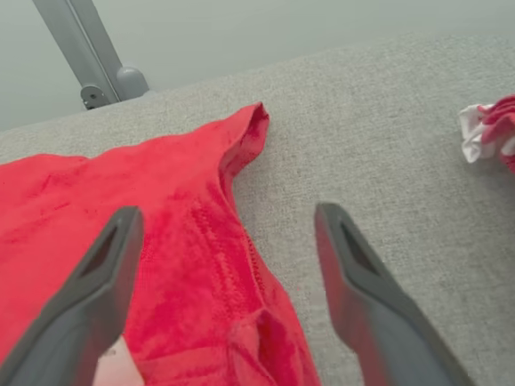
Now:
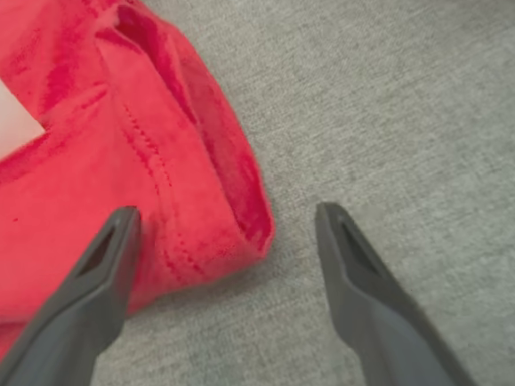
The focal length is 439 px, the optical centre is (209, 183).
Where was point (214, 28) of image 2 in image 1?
[327, 314]
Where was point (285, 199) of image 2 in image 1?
out of view
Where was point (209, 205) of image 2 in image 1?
out of view
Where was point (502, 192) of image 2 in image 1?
out of view
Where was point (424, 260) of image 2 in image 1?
out of view
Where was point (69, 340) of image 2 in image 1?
on the gripper
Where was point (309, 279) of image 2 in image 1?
out of view
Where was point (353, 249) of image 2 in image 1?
on the gripper
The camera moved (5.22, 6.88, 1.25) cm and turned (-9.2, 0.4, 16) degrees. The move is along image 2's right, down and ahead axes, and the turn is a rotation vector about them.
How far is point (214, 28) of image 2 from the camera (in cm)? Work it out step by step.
Match in image 1: (327, 314)
Lens distortion: small
Corrected for the turn = (327, 314) rotated by (9.2, -0.4, -16) degrees = (342, 205)
Parallax in y = 205 - 28 = 177 px
Pixels from centre = 205 - 183 = 22 px
Depth = (focal length * move down - pixels from centre * move ahead) / parallax = (439 * 6.88 - 22 * 1.25) / 177 = (3020.32 - 27.5) / 177 = 2992.82 / 177 = 16.9 cm
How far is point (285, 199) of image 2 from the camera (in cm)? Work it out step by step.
Match in image 1: out of view, so can't triangulate
Depth ≈ 11.9 cm
